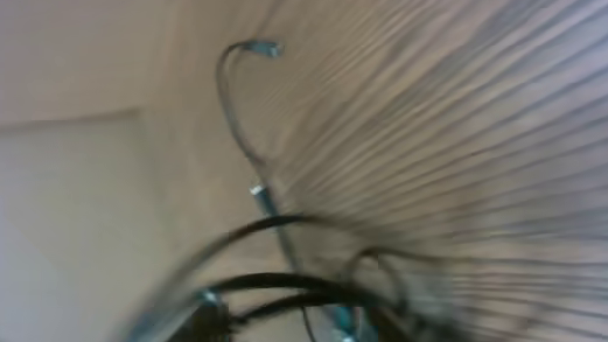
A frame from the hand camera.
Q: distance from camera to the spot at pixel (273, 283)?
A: I'd say 42.5 cm.
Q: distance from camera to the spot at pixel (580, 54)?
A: I'd say 14.3 cm.
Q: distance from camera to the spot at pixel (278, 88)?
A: I'd say 33.2 cm.
